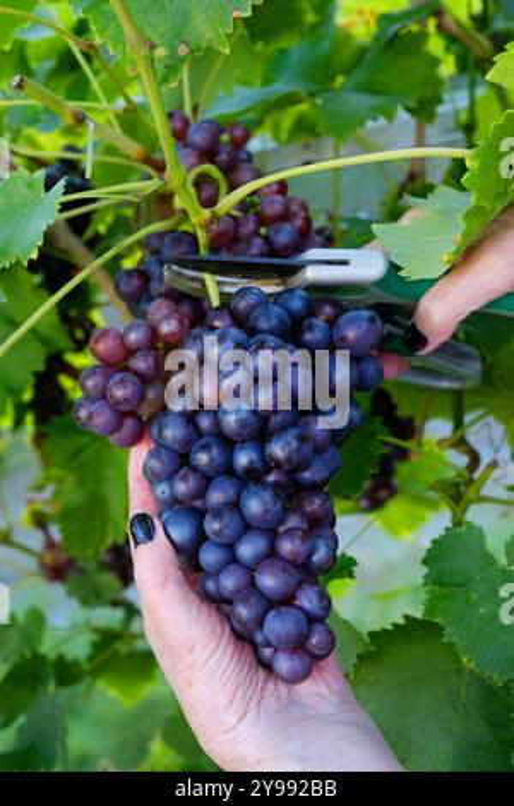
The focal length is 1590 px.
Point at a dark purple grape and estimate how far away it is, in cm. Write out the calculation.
Location: (358, 331)
Edge pixels: (333, 338), (382, 324)
Size in pixels = sqrt((382 - 333)^2 + (338 - 324)^2) = 51 px
True size ≈ 2.2 cm
Depth = focal length * true size / size in pixels = 1590 * 2.2 / 51 = 68.6 cm
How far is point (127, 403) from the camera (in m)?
0.70
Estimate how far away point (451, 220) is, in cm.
70.0
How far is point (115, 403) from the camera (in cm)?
70.0
